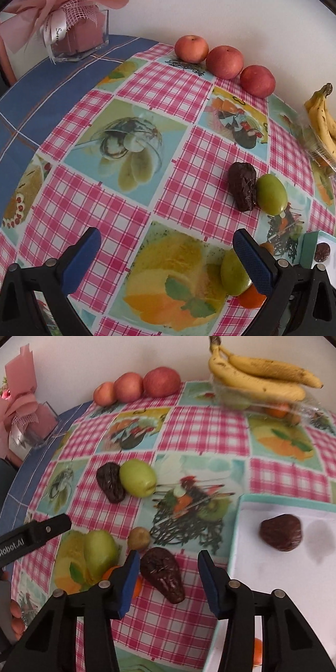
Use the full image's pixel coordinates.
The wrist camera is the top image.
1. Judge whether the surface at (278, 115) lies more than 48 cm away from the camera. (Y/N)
N
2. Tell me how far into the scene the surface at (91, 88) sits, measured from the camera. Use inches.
8.2 in
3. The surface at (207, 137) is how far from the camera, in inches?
7.6 in
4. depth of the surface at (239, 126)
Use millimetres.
211 mm
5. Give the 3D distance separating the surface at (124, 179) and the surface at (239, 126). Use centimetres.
17.5 cm
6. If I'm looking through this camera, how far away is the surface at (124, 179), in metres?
0.157 m
